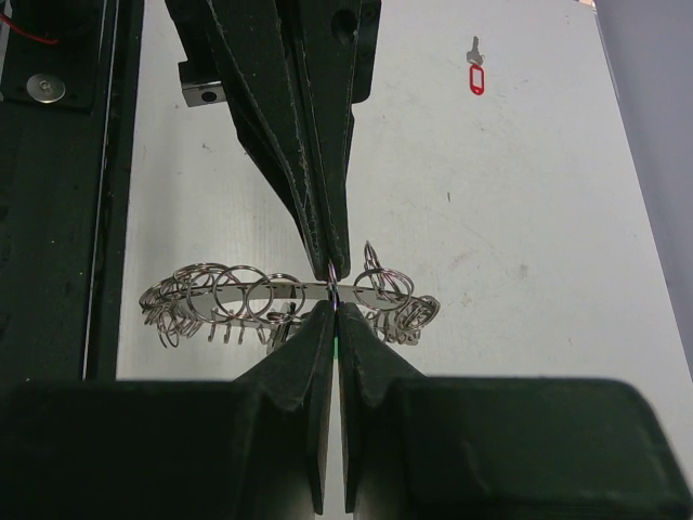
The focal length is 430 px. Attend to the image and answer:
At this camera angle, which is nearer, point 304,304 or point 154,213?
point 304,304

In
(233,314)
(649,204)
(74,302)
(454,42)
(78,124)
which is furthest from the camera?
(649,204)

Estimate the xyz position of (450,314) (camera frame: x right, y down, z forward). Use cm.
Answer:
(11.6, 6.1, 46.5)

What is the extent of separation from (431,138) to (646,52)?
420 millimetres

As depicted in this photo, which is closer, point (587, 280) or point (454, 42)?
point (587, 280)

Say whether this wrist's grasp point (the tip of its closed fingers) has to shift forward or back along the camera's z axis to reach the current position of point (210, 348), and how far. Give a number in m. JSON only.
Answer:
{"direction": "forward", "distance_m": 0.224}

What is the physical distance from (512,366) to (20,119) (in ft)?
1.774

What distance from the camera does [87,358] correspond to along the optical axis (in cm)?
34.2

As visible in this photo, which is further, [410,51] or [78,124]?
[410,51]

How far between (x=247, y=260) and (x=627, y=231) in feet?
1.752

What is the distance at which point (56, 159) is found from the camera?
14.66 inches

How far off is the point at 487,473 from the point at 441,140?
53.9cm

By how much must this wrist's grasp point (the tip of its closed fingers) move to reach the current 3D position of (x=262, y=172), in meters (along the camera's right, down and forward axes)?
(-0.030, -0.054, 0.024)

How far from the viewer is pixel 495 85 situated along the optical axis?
59.2cm

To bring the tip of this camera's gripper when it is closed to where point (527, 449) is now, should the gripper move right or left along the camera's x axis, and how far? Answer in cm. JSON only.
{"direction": "right", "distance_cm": 1.6}

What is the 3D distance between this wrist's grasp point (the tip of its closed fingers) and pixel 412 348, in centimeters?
30.7

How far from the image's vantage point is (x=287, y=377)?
81mm

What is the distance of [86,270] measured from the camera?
0.357 metres

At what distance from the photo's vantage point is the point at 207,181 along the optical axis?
1.362 feet

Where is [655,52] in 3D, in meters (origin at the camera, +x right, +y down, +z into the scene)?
(0.474, -0.313, 0.642)

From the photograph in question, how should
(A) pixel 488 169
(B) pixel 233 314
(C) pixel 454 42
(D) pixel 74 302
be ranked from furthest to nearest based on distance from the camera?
(C) pixel 454 42 > (A) pixel 488 169 > (D) pixel 74 302 > (B) pixel 233 314

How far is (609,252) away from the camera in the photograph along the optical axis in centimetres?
57.6

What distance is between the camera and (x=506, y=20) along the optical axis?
0.641 m

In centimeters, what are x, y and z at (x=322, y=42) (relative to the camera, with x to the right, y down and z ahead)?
(-0.6, -6.2, 12.2)

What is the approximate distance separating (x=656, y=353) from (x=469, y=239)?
1.006ft

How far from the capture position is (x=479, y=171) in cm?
53.7

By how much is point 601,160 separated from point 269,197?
1.648 feet
